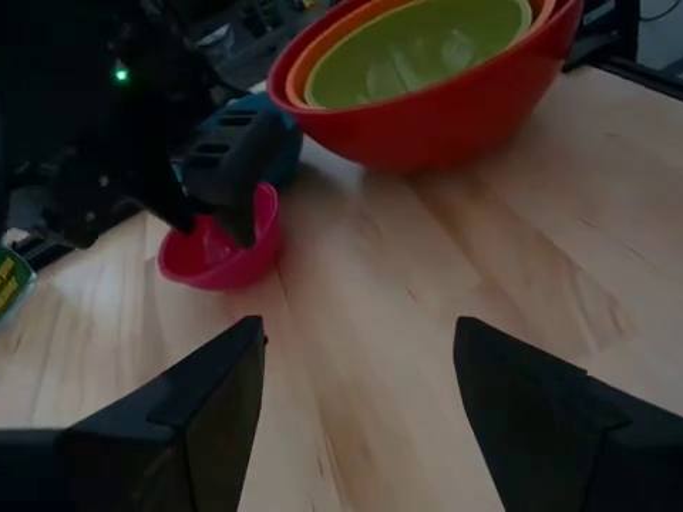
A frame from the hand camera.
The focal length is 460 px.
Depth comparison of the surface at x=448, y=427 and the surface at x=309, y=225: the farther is the surface at x=309, y=225.
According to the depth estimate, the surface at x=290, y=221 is 43.8 centimeters from the camera.
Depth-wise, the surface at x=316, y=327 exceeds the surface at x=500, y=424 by 25.1 centimeters.
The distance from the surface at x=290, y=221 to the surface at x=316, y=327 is 13.7 centimeters.
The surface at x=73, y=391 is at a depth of 39.6 centimeters.
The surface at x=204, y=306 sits 40.4 centimeters from the camera.
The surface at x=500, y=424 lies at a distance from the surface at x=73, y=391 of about 41.9 centimeters.
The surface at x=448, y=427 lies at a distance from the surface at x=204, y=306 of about 24.1 centimeters.
